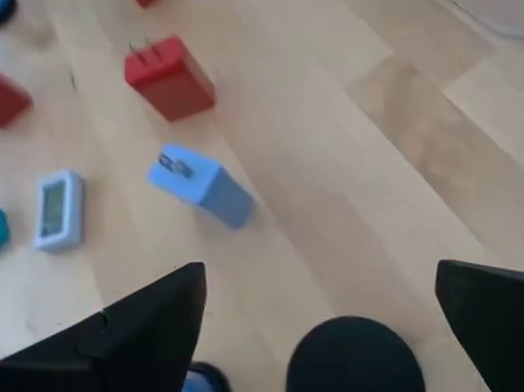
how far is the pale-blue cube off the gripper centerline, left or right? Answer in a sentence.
Taken left-right from the claw, the pale-blue cube is located 7.2cm to the left.
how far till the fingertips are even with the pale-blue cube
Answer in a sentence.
The remaining forward travel before the fingers are even with the pale-blue cube is 12.8cm.
